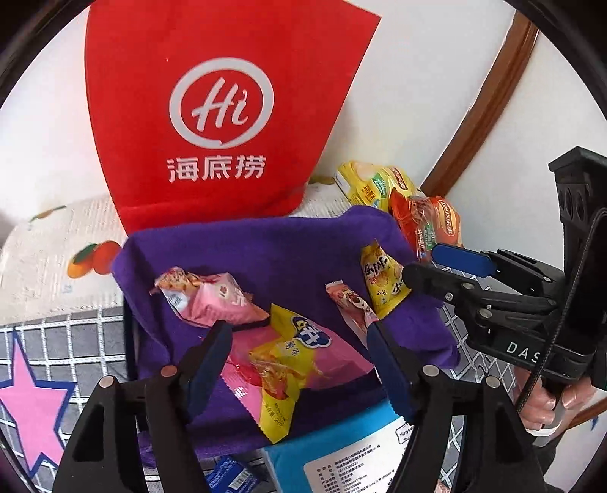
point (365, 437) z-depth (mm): 129
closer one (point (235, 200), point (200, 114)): point (200, 114)
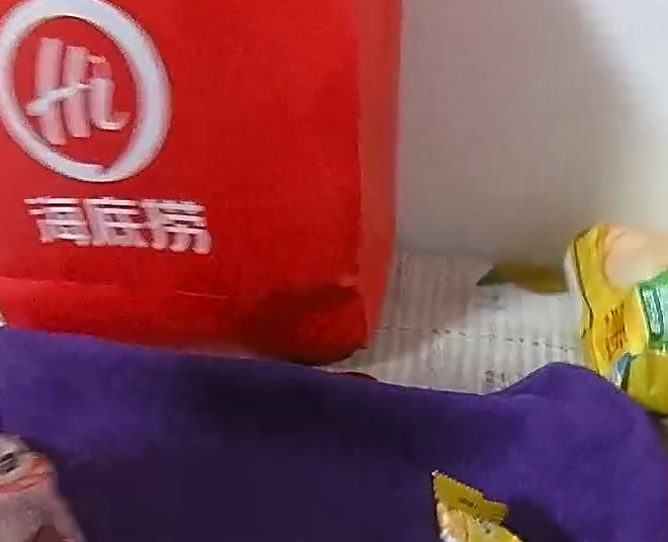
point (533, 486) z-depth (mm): 228
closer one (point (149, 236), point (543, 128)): point (149, 236)
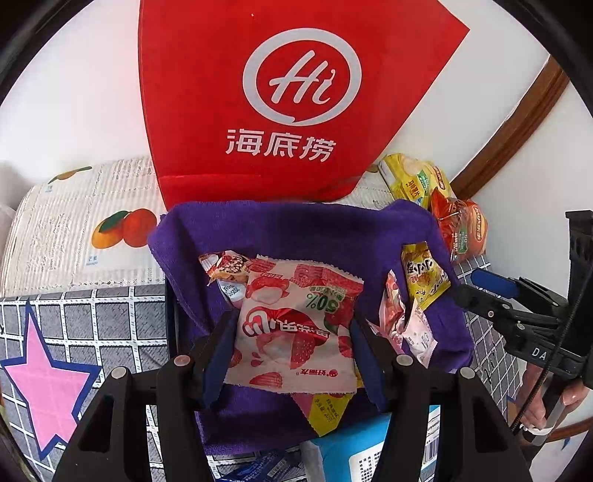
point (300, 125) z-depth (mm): 160
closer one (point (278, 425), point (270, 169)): point (278, 425)
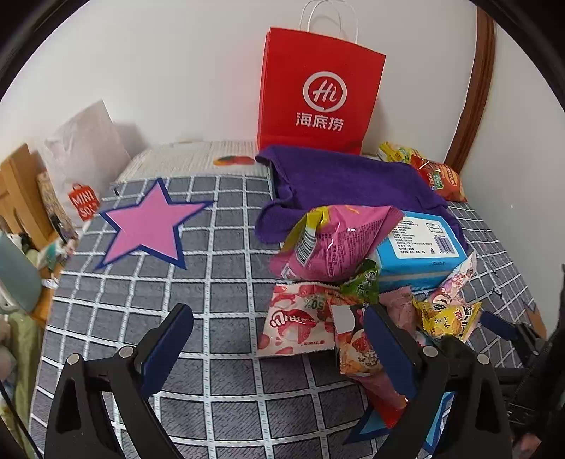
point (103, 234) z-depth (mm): 233
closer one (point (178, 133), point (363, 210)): point (363, 210)
